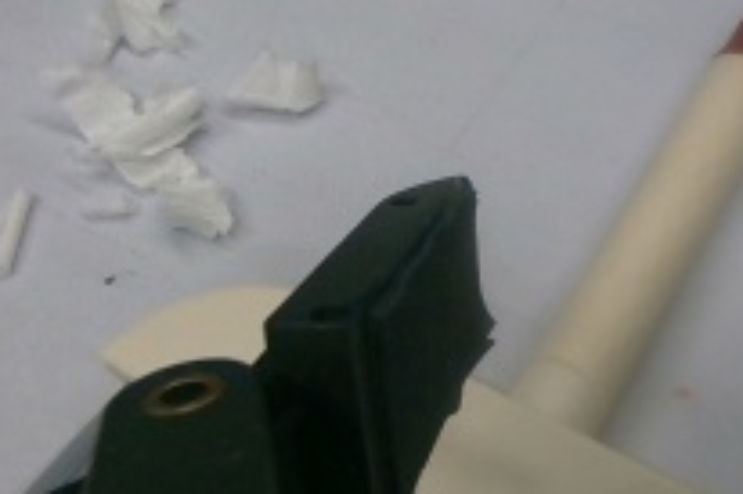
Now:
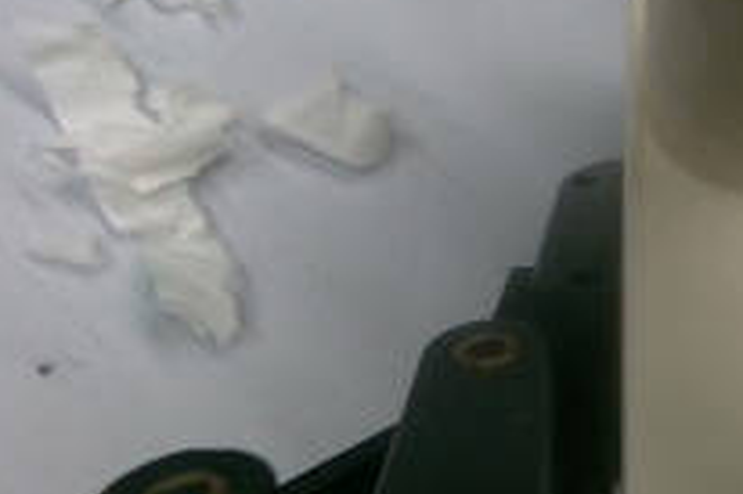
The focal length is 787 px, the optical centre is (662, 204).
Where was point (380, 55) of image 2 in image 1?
[305, 42]
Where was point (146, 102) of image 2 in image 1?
[141, 108]
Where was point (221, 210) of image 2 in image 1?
[209, 162]
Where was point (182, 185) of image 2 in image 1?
[176, 149]
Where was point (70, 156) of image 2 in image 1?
[95, 149]
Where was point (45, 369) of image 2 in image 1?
[110, 280]
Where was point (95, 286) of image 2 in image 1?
[131, 225]
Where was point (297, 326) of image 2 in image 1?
[278, 218]
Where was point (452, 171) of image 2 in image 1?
[374, 100]
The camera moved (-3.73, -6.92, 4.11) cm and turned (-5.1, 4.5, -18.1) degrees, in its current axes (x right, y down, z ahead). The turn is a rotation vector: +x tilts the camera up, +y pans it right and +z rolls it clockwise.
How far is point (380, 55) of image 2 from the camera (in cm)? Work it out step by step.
Same point in image 1: (305, 42)
Lens distortion: small
With the camera's turn undone = (305, 42) rotated by (5.1, -4.5, 18.1) degrees = (302, -160)
Disparity in y = -160 − 55 = -215 px
Pixels from centre = -160 − 204 = -364 px
Depth = (focal length × move down − pixels from centre × move ahead) / disparity = (787 × (-6.92) − (-364) × 4.11) / (-215) = (-5446.04 − (-1496.04)) / (-215) = -3950 / (-215) = 18.4 cm
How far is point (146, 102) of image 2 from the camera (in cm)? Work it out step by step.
Same point in image 1: (141, 108)
Lens distortion: small
With the camera's turn undone = (141, 108) rotated by (5.1, -4.5, 18.1) degrees = (106, -152)
Disparity in y = -152 − 102 = -254 px
Pixels from centre = -152 − 204 = -356 px
Depth = (focal length × move down − pixels from centre × move ahead) / disparity = (787 × (-6.92) − (-356) × 4.11) / (-254) = (-5446.04 − (-1463.16)) / (-254) = -3982.88 / (-254) = 15.7 cm
